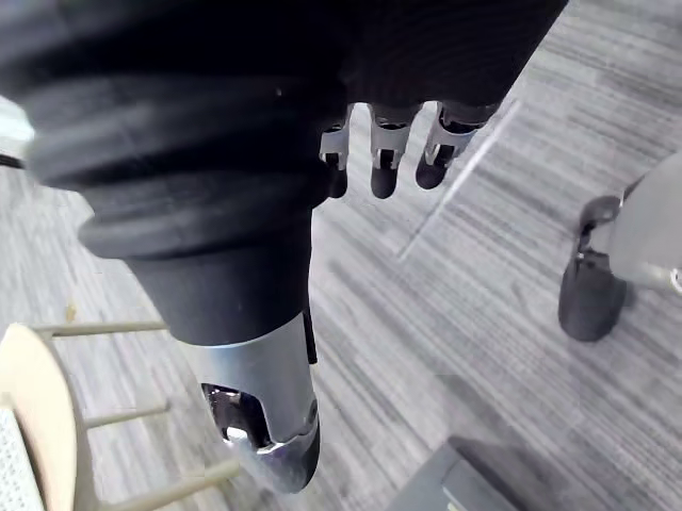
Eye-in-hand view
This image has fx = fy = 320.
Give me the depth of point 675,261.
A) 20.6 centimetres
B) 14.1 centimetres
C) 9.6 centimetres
A
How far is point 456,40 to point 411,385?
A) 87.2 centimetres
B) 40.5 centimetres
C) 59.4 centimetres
C
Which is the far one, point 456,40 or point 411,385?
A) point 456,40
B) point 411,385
B
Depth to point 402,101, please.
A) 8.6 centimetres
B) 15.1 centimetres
A
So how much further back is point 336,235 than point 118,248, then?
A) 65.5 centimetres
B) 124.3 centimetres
A
